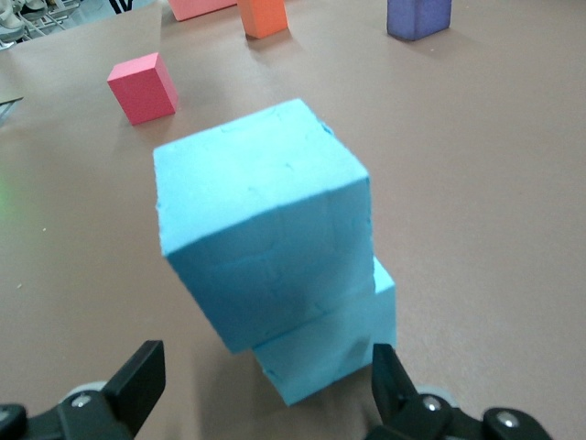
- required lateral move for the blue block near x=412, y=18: Right
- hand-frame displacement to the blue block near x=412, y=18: Right 0.158 m, then up 0.276 m, then forward 0.302 m
